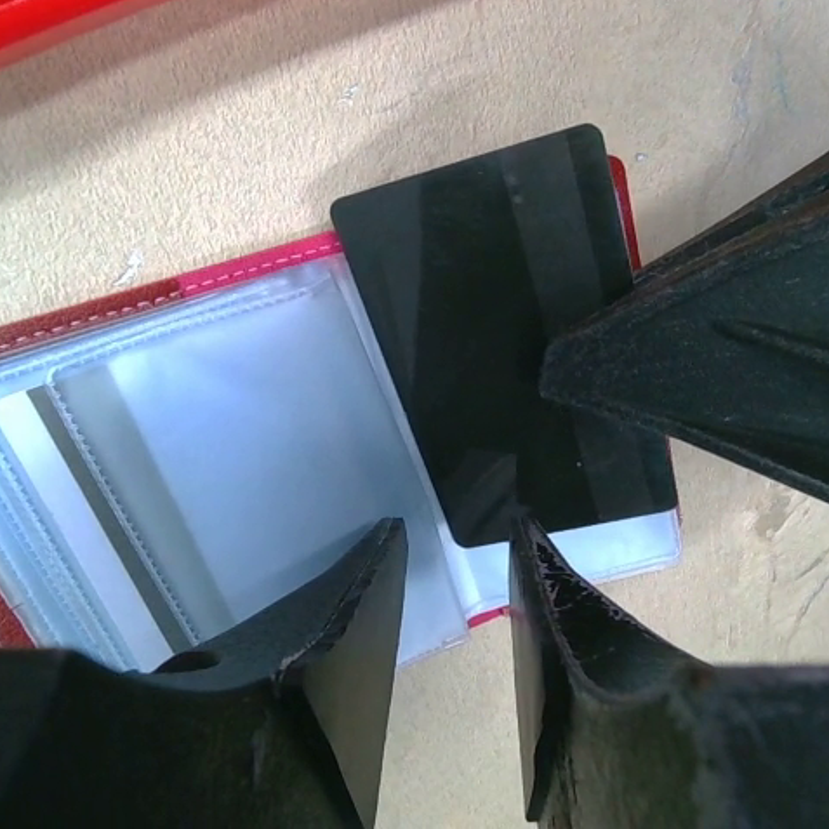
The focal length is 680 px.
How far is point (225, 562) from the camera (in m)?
0.138
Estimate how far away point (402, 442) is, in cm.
15.0
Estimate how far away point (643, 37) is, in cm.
15.7
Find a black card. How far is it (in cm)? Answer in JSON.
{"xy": [478, 256], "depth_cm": 13.1}
